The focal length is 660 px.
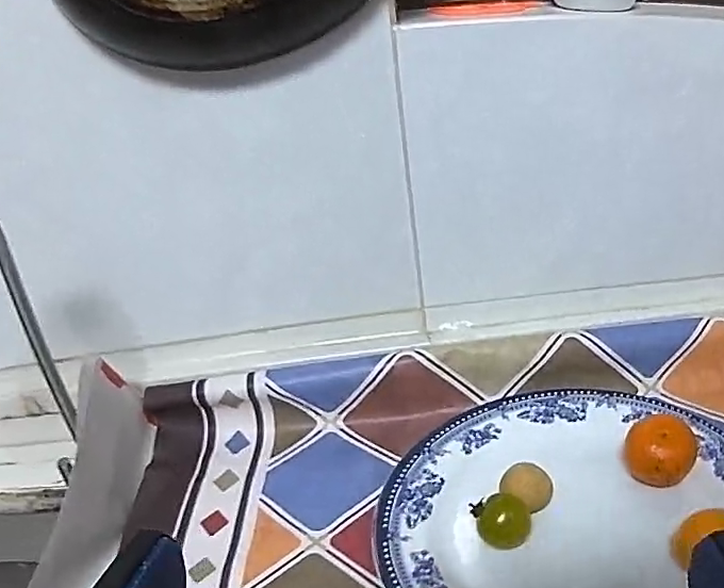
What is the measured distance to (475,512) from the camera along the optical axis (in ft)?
1.035

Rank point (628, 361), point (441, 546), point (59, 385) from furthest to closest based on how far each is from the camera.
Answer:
point (628, 361)
point (59, 385)
point (441, 546)

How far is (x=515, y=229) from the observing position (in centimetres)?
41.4

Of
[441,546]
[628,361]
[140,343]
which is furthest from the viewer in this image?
[140,343]

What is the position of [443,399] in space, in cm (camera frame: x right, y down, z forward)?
(5.3, 7.0, 42.4)

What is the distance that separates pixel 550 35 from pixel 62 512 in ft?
1.279

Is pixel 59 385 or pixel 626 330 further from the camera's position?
pixel 626 330

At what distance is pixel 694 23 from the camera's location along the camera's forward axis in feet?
1.142

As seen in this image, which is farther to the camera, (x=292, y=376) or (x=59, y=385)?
(x=292, y=376)

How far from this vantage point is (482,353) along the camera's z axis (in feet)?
1.382

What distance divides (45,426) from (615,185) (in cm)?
45.2

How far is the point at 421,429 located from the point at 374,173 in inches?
6.54

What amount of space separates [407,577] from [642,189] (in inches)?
11.19

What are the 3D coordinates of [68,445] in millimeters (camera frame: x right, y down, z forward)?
(-229, 111, 460)

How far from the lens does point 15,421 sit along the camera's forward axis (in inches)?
18.26

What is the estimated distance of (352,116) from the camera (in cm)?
38.3

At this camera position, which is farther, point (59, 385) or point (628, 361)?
point (628, 361)

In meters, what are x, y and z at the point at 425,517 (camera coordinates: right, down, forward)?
(0.033, 0.120, 0.336)

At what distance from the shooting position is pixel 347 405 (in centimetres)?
42.9

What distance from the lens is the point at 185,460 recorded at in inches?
16.63

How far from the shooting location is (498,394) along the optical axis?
0.421 meters

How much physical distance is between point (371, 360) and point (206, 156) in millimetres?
168

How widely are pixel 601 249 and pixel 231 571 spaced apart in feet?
1.013
